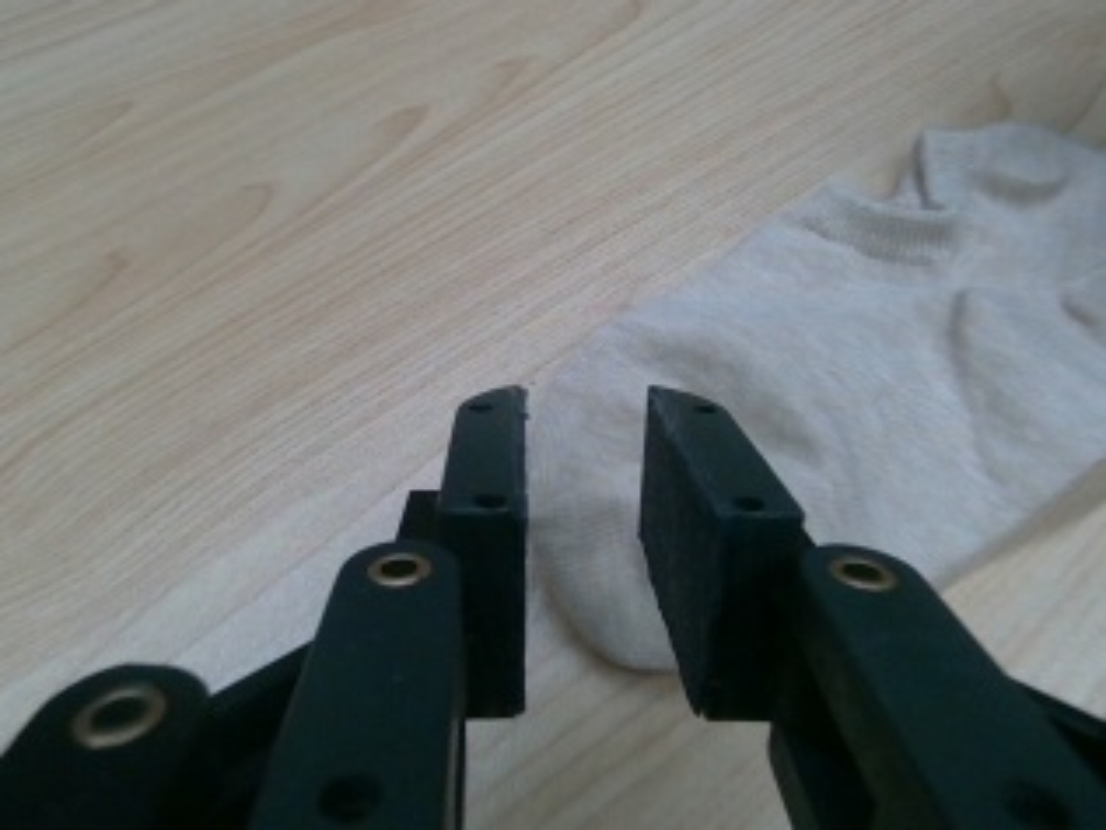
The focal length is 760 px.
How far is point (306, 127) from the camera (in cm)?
22.0
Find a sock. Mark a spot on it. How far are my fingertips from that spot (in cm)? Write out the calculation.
Where the fingertips would meet: pixel (576, 460), depth ≈ 11.4 cm
Sock: pixel (939, 337), depth ≈ 16.3 cm
Forward = object depth − fingertip depth = 16.3 − 11.4 = 4.9 cm
Right of the fingertips ≈ 8.3 cm
Down from the fingertips ≈ -2.3 cm
Distance = √(forward² + right² + down²) = √(4.9² + 8.3² + (-2.3)²) = 9.9 cm
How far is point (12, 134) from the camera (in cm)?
22.7
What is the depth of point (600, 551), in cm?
12.4
